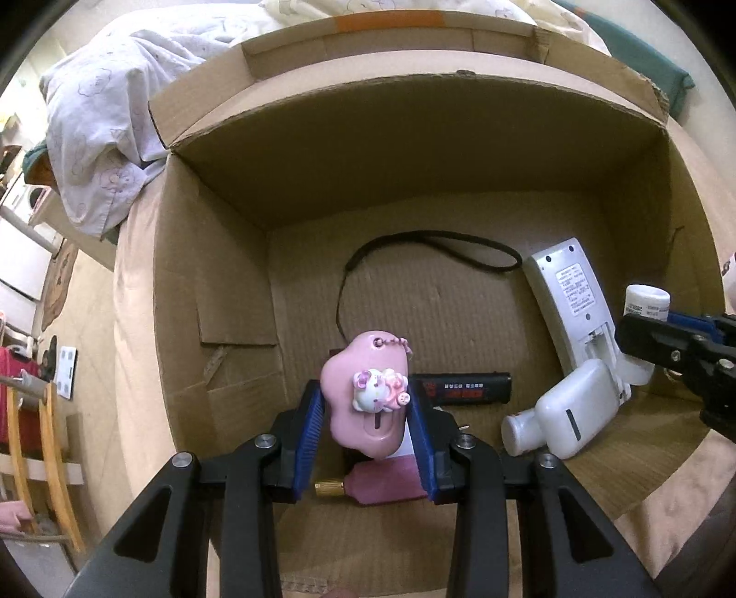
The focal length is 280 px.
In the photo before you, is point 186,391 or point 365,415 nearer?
point 186,391

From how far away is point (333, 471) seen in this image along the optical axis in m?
0.158

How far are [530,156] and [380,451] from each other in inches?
6.89

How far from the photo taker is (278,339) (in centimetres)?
17.5

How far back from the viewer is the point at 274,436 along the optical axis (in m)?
0.079

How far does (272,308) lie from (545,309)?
174mm

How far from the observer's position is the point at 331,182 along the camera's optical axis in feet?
0.461

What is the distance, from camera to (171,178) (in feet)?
0.276

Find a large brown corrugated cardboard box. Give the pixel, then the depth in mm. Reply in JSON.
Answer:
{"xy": [221, 285], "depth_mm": 119}

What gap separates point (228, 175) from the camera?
0.111 meters

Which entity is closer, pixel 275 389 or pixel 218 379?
pixel 218 379

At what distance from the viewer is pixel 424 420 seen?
90 millimetres

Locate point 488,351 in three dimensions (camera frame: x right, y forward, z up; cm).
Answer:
(7.6, 16.2, -2.3)

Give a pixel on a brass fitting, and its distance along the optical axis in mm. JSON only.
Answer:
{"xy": [330, 487], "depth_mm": 127}

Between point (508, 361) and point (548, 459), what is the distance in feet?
0.344

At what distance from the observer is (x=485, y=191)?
0.561ft

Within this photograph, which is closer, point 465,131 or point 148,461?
point 465,131

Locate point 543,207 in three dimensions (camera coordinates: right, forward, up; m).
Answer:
(0.131, 0.167, 0.077)

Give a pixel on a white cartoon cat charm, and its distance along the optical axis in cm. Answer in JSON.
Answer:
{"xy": [371, 393], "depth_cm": 10.0}

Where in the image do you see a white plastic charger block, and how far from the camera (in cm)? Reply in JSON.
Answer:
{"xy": [574, 410], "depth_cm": 11.2}

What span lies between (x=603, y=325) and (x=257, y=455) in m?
0.198
